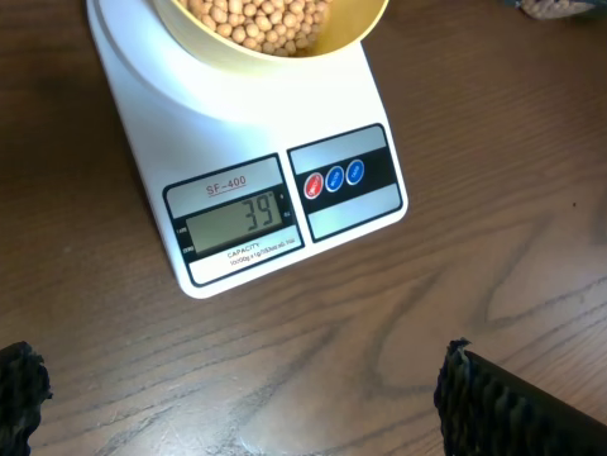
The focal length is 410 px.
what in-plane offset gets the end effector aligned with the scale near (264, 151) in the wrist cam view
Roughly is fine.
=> Right: 1 centimeter, up: 1 centimeter.
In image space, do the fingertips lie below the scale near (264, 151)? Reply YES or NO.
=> YES.
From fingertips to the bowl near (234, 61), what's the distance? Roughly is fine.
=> Roughly 13 centimeters.
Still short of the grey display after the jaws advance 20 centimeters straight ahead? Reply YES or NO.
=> NO.
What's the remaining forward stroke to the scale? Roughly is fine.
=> Roughly 15 centimeters.
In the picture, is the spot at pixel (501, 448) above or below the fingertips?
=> In the picture, the spot at pixel (501, 448) is below the fingertips.
